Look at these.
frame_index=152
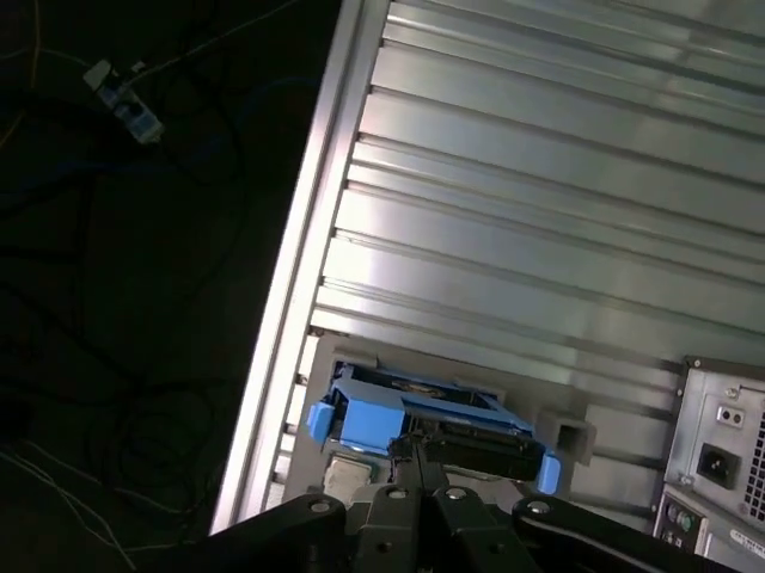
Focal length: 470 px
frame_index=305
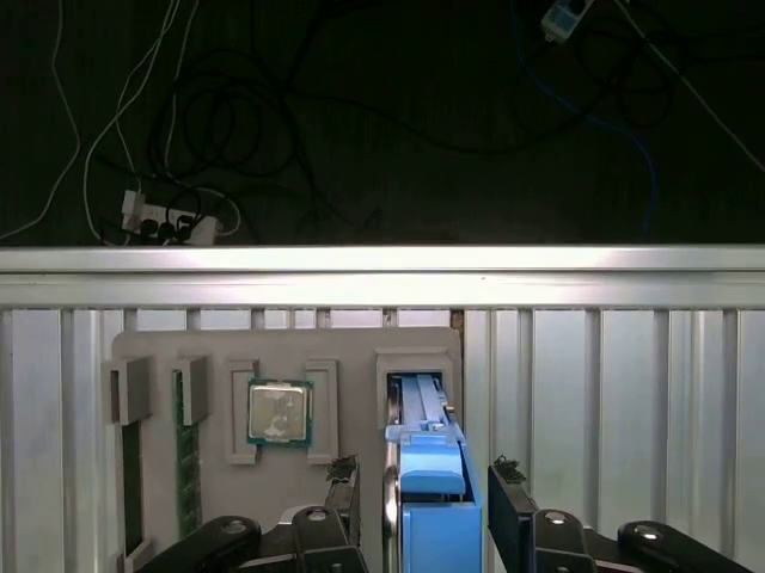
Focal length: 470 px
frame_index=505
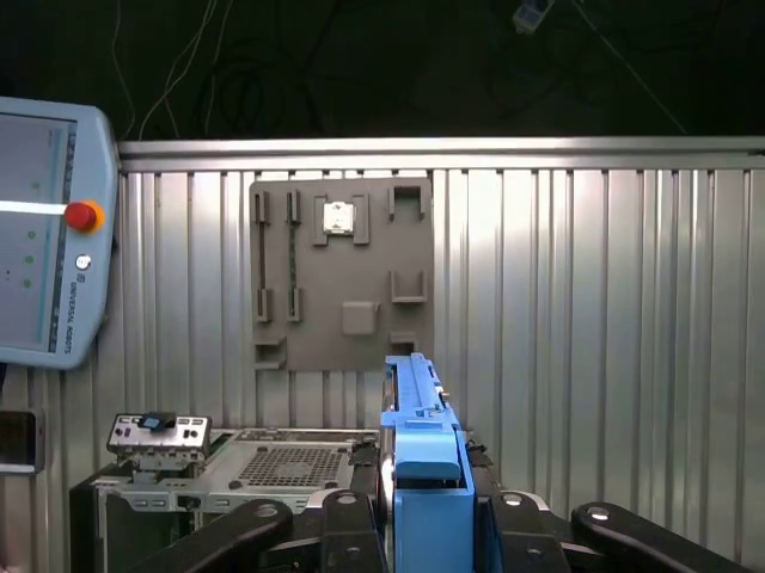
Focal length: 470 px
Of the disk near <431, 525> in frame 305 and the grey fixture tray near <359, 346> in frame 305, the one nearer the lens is the disk.
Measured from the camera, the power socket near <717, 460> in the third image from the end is 0.335 m away.
